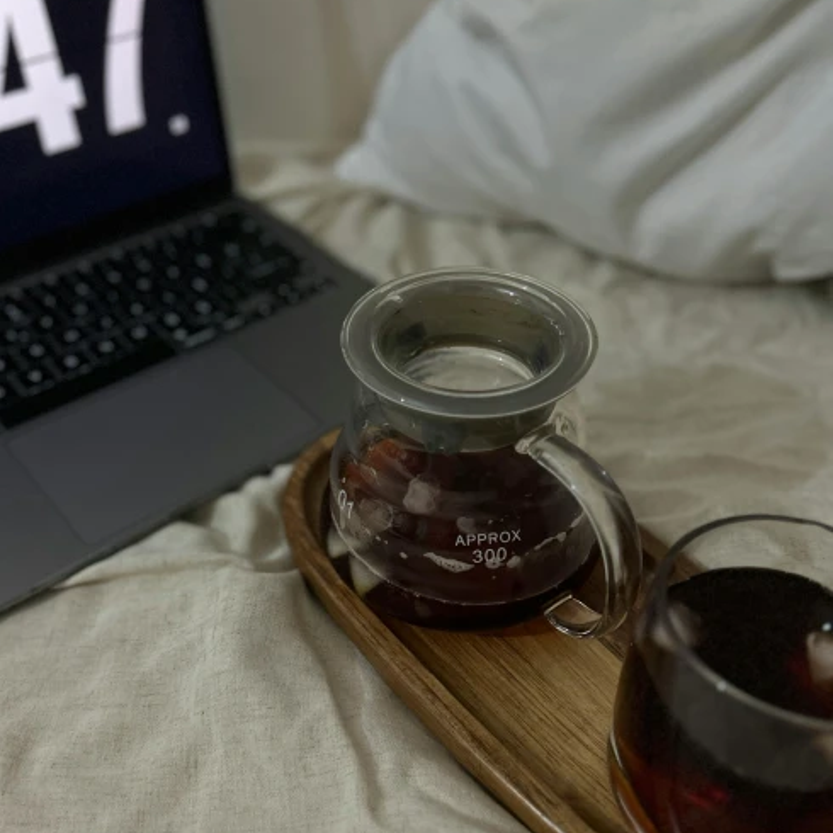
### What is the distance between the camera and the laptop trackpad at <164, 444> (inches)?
21.1

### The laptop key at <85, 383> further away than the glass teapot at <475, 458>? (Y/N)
Y

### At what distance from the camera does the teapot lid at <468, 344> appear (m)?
0.463

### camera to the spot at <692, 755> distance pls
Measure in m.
0.371

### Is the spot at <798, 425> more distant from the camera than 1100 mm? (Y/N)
N

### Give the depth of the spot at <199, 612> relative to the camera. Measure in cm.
47.2

